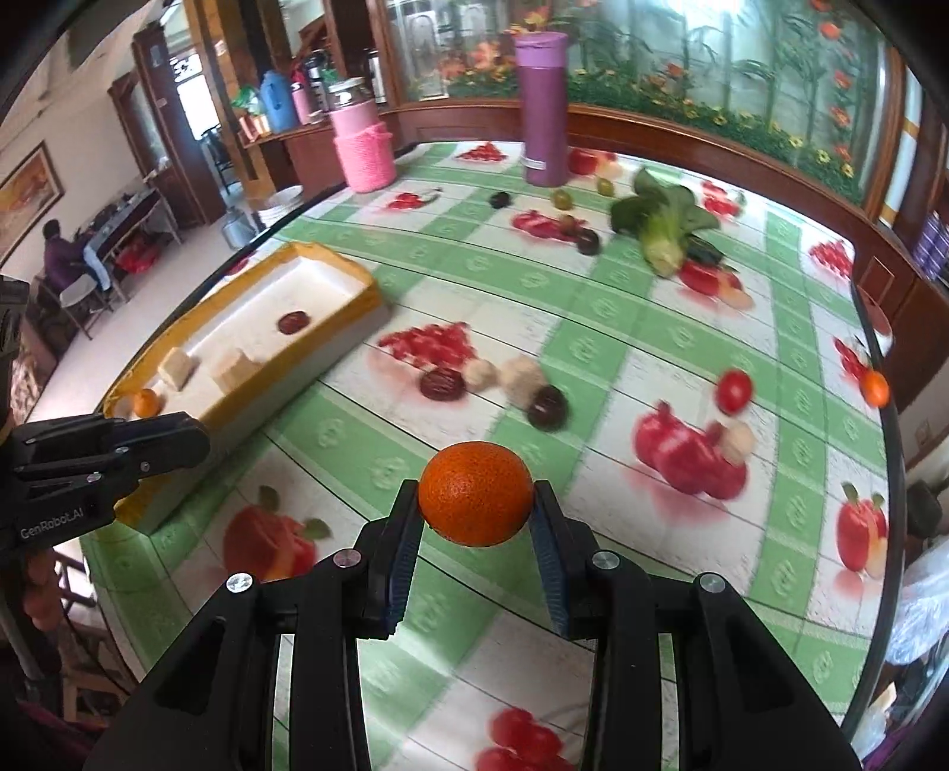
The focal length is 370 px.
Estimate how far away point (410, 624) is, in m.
0.16
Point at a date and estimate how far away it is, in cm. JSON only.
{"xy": [442, 383], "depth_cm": 23.5}
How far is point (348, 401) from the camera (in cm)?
25.2
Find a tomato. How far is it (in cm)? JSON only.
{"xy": [734, 390], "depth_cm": 19.8}
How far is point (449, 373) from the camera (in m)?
0.24
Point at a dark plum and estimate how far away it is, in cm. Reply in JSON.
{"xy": [547, 407], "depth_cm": 21.1}
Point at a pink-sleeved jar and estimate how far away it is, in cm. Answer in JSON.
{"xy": [362, 143], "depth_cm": 40.6}
